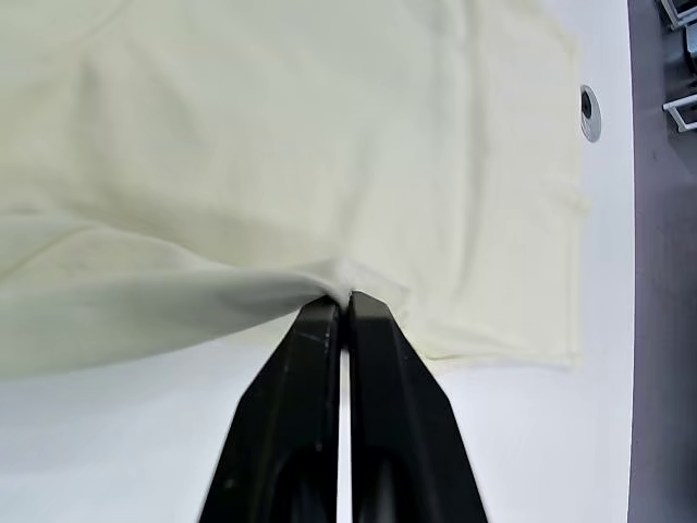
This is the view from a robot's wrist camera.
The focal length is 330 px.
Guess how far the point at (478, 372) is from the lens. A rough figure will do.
The point at (478, 372) sits about 23 cm away.
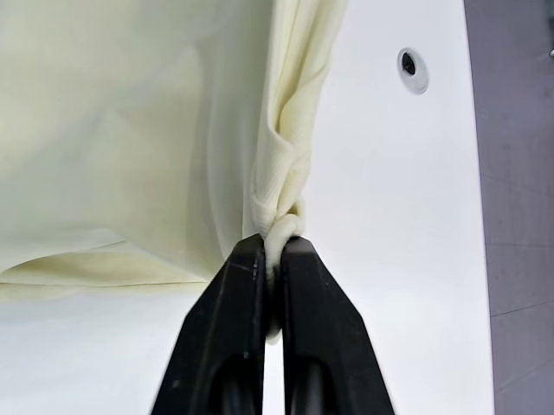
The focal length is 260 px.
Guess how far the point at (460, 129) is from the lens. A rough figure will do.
The point at (460, 129) sits about 35 cm away.
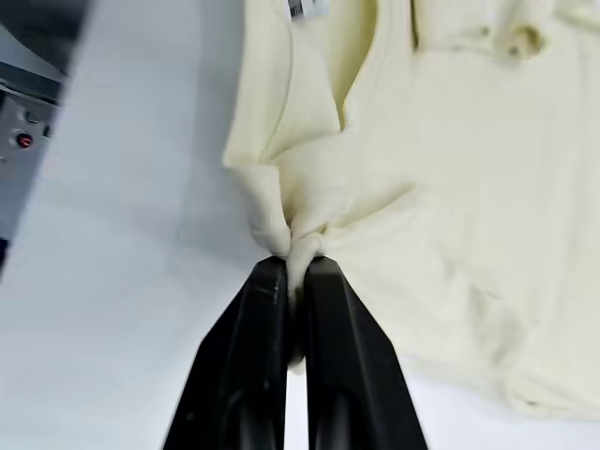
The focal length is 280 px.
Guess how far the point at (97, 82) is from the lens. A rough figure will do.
The point at (97, 82) sits about 11 cm away.
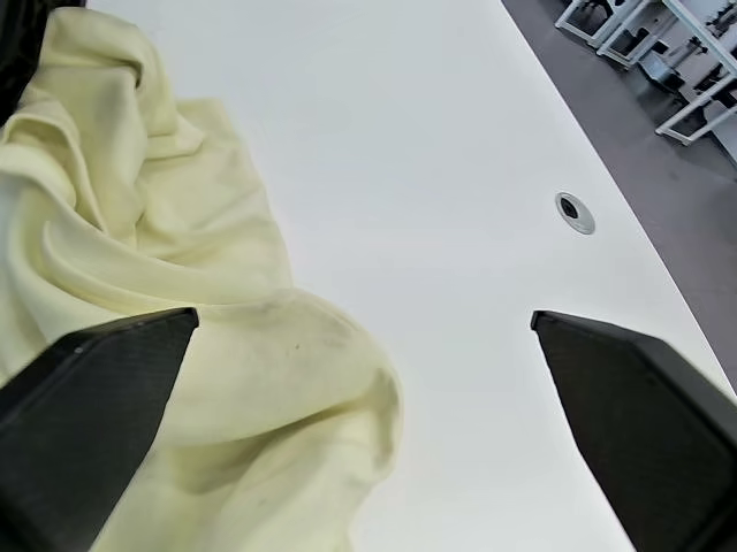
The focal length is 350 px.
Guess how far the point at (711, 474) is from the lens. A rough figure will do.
The point at (711, 474) sits about 5 cm away.
